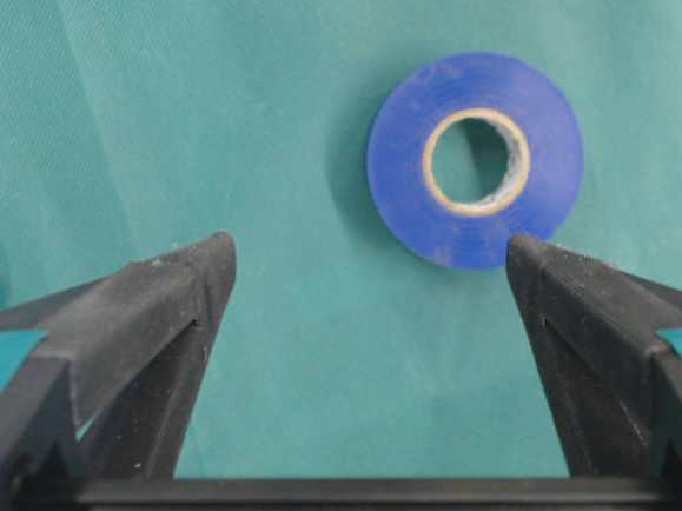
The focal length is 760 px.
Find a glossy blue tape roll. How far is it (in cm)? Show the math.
Location: (492, 87)
Edges: (381, 216), (567, 102)
Size in the image = √((567 - 381)² + (216 - 102)²) = 218 px
Real size ≈ 7.4 cm
Depth = focal length × real size / size in the image = 760 × 7.4 / 218 = 25.8 cm
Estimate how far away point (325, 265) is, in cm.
28.1
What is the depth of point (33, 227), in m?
0.273
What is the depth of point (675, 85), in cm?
28.4
